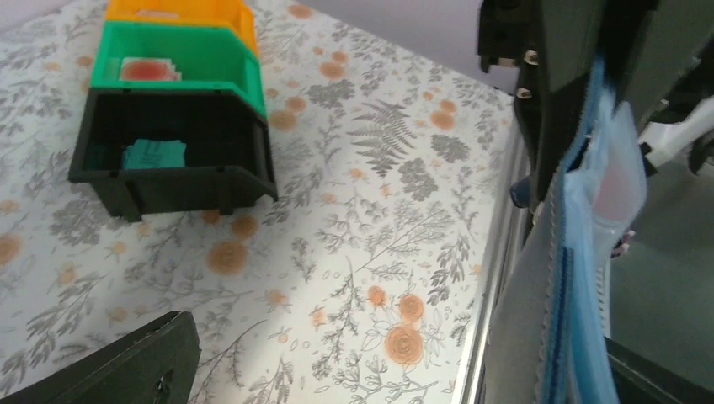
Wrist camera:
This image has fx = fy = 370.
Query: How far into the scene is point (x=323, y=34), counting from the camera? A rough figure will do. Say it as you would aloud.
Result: sixty-five centimetres
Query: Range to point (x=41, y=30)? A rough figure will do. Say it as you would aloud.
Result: fifty-one centimetres
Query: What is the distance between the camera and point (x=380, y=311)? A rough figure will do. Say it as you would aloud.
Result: thirty-eight centimetres
